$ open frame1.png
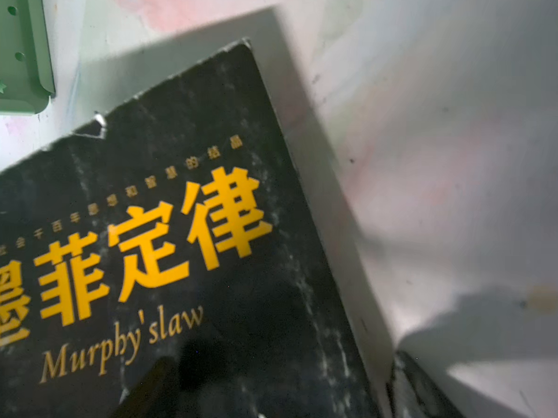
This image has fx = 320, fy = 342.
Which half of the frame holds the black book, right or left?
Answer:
Left.
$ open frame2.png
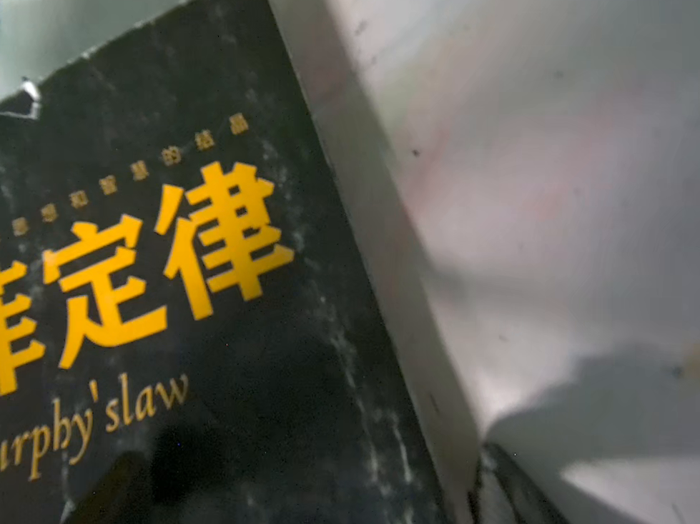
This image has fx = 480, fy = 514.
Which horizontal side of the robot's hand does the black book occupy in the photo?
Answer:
Left.
